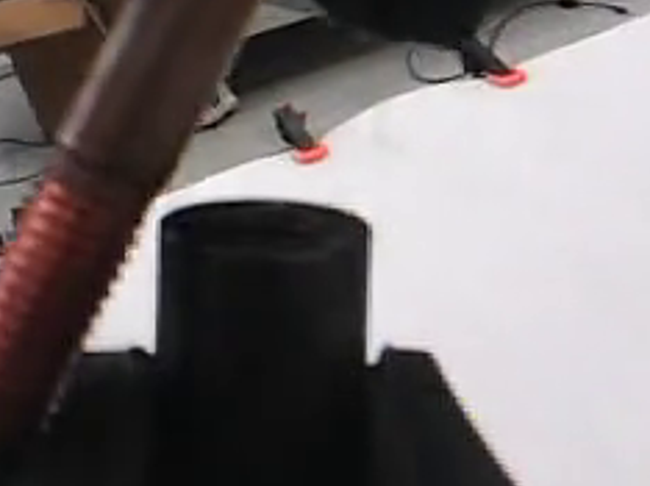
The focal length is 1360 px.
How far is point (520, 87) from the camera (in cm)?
78.1
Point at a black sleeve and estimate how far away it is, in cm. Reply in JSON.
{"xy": [265, 395], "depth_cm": 10.9}
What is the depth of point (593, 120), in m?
0.726
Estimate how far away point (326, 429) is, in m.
0.111
